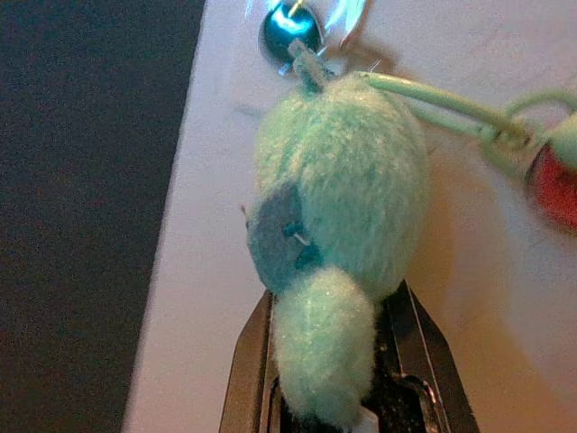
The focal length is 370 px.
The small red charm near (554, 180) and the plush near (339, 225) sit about 2.0 inches from each other.
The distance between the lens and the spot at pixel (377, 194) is 2.7 inches.
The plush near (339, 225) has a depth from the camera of 2.7 inches.
